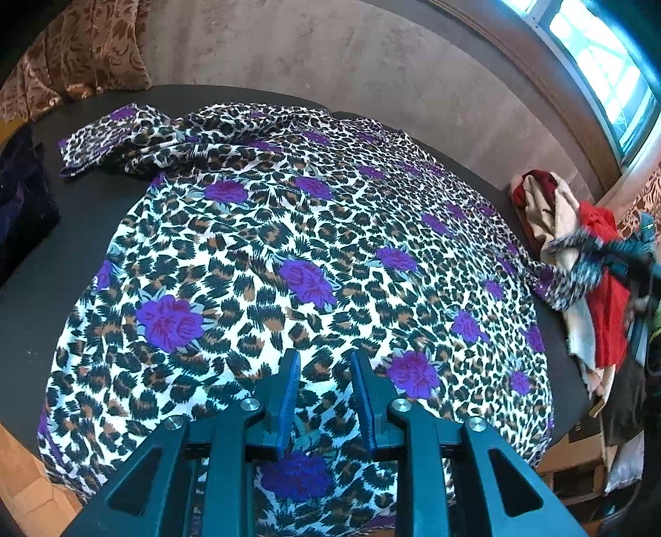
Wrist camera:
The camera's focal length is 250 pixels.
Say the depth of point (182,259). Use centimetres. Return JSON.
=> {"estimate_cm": 13.6}
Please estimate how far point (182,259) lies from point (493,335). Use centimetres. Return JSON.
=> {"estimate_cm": 25.6}
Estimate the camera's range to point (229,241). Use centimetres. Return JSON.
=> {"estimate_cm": 15.4}
